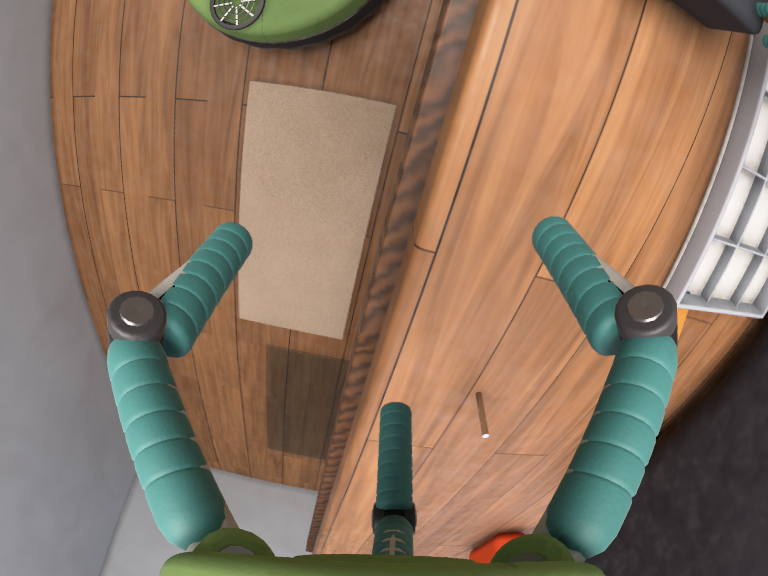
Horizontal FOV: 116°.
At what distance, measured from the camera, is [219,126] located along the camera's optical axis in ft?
3.393

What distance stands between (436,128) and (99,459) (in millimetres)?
2472

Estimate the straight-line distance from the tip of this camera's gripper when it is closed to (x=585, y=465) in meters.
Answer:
0.087

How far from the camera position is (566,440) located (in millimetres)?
667

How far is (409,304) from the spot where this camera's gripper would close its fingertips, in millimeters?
340

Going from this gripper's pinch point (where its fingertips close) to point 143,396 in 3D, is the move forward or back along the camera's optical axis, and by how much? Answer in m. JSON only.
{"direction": "back", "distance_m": 0.072}

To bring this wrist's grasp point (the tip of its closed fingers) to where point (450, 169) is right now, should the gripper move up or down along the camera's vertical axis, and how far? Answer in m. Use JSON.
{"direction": "up", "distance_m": 0.126}

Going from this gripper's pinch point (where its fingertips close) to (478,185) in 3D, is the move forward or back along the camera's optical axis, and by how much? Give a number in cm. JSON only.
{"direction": "forward", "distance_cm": 24.4}

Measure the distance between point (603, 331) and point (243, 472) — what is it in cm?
288.6

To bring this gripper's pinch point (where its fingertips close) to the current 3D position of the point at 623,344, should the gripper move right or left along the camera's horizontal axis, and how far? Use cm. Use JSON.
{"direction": "right", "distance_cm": 4.4}

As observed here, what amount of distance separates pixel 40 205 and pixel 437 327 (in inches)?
62.11

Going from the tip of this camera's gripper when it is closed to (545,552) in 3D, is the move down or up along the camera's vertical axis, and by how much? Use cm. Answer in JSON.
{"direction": "down", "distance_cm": 3.3}

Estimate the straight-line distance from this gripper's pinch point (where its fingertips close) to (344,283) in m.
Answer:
1.238

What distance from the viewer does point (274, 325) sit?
1.493 meters

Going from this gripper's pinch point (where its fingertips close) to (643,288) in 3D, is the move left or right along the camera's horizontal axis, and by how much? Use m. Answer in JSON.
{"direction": "right", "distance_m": 0.051}

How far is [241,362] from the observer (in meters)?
1.661

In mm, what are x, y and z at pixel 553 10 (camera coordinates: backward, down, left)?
(-261, -258, -158)

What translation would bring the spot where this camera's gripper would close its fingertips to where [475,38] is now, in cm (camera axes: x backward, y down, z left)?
(-16.8, -24.3, -8.3)

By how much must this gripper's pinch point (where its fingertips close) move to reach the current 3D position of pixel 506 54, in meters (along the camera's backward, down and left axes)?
(-0.163, -0.223, -0.111)

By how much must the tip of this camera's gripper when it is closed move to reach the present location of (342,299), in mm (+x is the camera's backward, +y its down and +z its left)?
(-1272, 36, 158)
